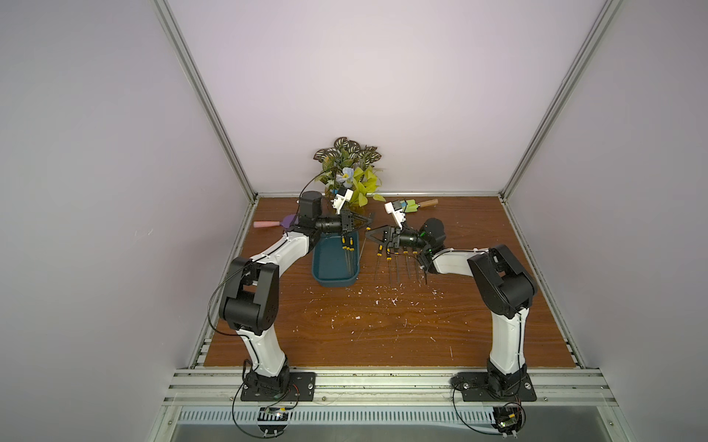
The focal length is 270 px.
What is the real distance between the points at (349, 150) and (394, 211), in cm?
37.0
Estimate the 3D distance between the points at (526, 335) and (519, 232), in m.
0.67
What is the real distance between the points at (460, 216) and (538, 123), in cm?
45.2
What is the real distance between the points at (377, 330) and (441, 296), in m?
0.25
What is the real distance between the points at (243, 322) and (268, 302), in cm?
6.0
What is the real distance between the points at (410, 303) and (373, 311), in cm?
12.9
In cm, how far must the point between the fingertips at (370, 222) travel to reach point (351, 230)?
7.6
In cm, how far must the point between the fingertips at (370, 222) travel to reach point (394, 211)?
8.8
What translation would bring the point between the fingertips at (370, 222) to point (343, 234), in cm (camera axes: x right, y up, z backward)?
-8.2, -3.6, 2.6
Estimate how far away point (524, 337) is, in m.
0.61
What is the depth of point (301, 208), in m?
0.74
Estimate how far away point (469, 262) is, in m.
0.58
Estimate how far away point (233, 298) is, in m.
0.51
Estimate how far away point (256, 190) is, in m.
1.28
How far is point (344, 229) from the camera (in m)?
0.77
